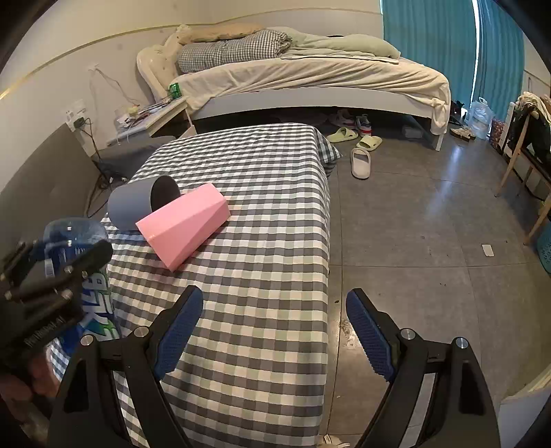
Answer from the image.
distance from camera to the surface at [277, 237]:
23.3 cm
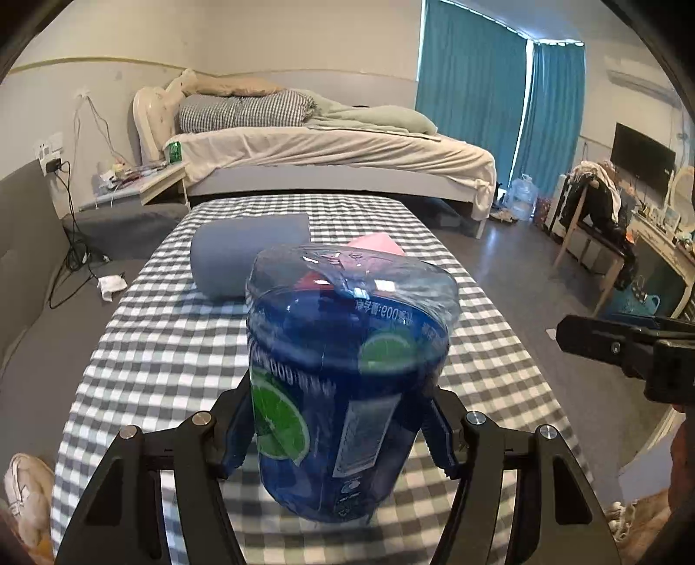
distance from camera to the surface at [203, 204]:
42.7 cm
